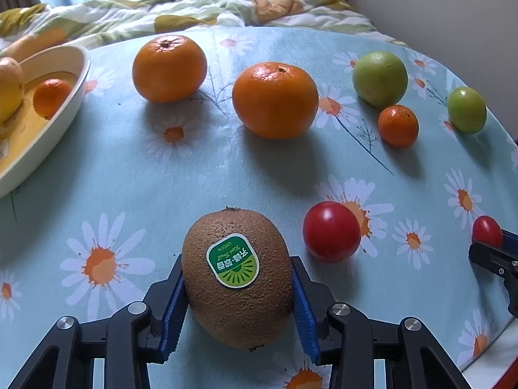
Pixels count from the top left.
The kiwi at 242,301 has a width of 44mm.
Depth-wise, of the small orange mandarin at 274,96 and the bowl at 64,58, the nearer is the small orange mandarin.
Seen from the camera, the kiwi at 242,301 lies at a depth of 89mm.
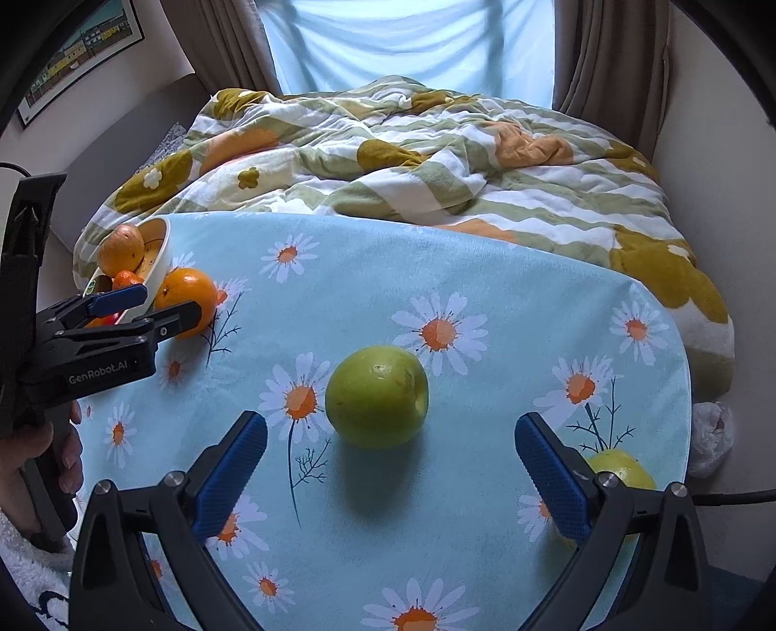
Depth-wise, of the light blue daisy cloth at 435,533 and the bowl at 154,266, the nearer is the light blue daisy cloth.
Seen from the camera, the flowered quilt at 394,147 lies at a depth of 554mm.
